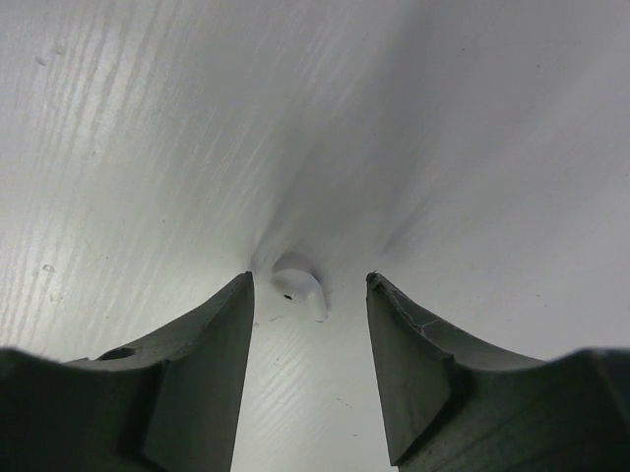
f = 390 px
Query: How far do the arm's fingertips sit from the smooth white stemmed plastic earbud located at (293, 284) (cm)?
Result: roughly 1.1 cm
